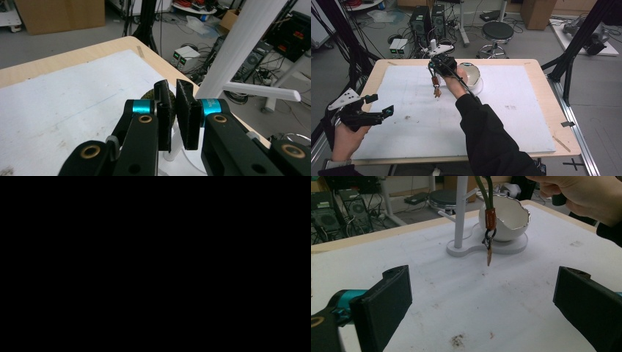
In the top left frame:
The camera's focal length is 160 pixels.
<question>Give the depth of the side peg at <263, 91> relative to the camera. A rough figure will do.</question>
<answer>0.1 m.</answer>
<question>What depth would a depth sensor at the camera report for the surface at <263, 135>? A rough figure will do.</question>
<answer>1.2 m.</answer>
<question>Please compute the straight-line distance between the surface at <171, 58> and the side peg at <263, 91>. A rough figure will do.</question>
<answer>1.4 m.</answer>
